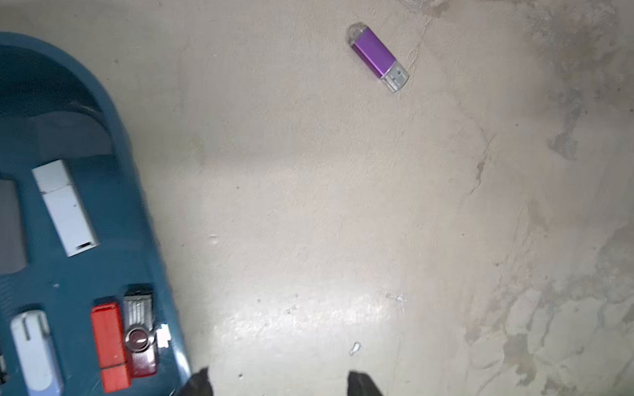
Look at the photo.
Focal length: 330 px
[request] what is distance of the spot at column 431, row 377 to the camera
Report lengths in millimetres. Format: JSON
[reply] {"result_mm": 288}
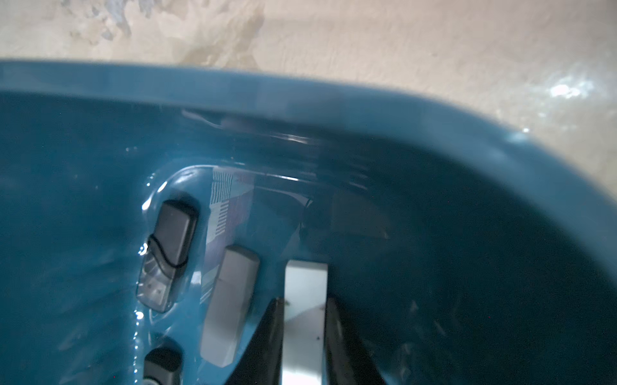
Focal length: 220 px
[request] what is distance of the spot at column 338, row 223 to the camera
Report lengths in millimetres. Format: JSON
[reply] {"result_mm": 94}
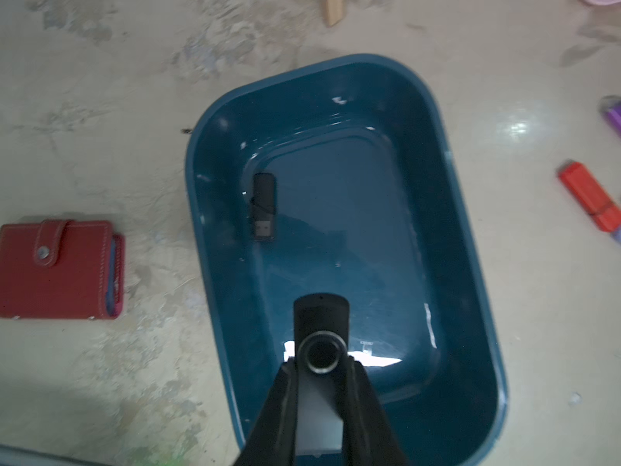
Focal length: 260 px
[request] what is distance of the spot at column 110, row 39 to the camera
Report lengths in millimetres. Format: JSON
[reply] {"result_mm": 250}
